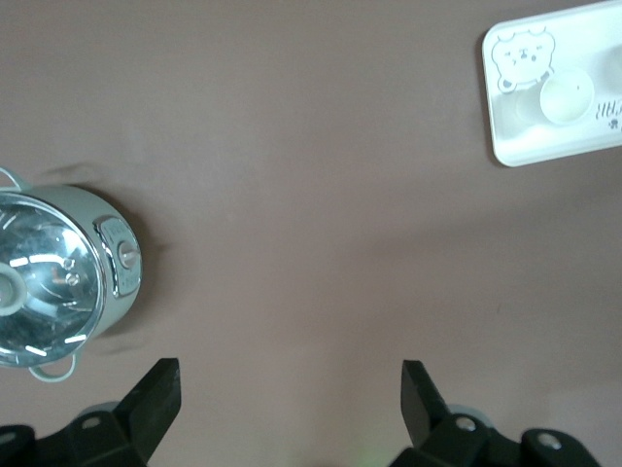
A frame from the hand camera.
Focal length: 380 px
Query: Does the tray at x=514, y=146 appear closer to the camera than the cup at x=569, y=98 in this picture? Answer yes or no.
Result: No.
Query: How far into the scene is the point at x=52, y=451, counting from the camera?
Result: 10.1 centimetres.
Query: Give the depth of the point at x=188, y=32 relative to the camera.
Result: 57.6 centimetres.
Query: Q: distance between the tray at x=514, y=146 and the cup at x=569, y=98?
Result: 10.4 centimetres.
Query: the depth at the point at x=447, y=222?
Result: 63.8 centimetres.
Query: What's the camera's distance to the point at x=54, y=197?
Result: 50.9 centimetres.
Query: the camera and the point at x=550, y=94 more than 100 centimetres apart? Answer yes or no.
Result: No.
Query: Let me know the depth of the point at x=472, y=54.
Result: 59.5 centimetres.
